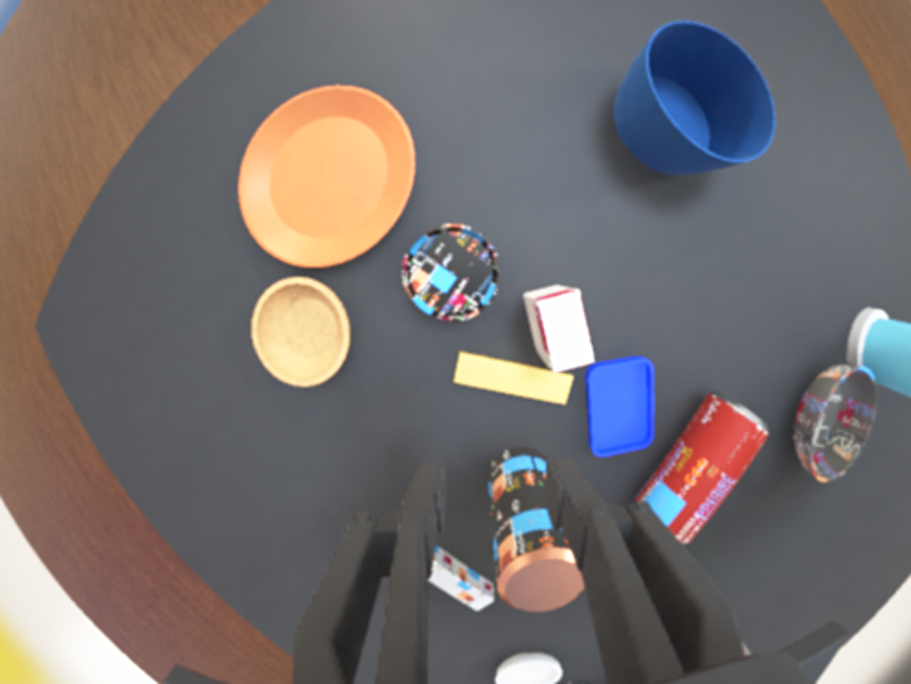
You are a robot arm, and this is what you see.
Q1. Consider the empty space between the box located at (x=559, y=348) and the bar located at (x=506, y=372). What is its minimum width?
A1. Roughly 1.2 cm.

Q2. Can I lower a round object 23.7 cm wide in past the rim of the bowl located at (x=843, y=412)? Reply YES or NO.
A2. NO.

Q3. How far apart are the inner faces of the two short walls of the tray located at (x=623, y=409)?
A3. Roughly 7.4 cm.

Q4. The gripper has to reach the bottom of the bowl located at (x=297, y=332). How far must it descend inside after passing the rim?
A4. Roughly 2.1 cm.

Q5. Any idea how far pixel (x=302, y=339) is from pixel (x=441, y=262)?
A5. Roughly 12.6 cm.

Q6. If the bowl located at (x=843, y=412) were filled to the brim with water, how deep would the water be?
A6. Roughly 4.5 cm.

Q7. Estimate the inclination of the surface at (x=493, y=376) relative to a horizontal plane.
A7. Roughly 0°.

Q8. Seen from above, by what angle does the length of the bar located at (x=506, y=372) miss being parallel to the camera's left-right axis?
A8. Roughly 12°.

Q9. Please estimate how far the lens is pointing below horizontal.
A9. Roughly 79°.

